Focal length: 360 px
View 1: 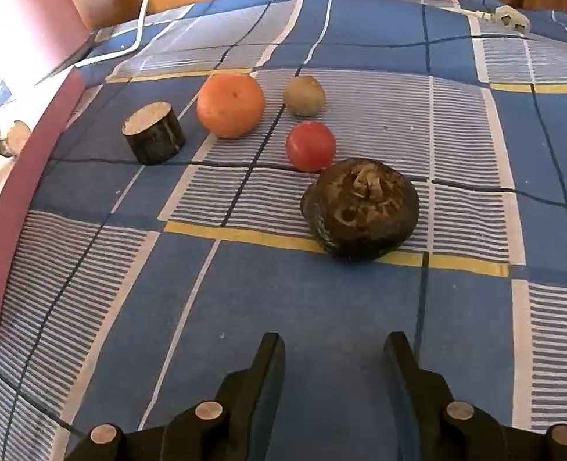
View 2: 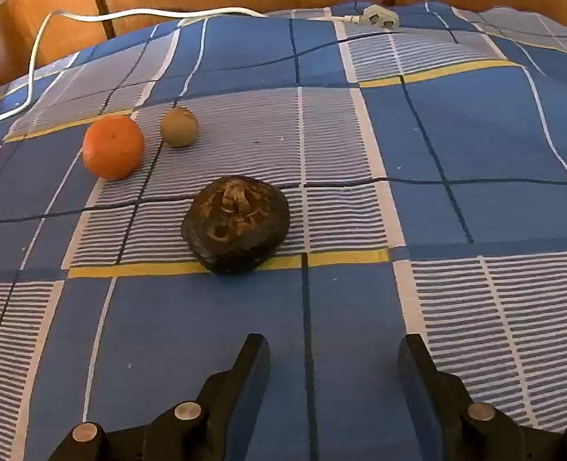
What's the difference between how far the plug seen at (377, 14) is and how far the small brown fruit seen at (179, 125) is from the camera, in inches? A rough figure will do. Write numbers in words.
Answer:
Three inches
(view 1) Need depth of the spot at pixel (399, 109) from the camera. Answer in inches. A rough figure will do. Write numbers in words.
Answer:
Eight inches
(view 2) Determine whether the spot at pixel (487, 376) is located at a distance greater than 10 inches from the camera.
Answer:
No
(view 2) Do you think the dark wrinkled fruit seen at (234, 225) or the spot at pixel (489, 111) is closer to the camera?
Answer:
The dark wrinkled fruit seen at (234, 225)
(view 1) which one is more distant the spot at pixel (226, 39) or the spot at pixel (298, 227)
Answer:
The spot at pixel (226, 39)
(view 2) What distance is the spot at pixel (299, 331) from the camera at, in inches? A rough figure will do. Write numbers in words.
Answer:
Five inches
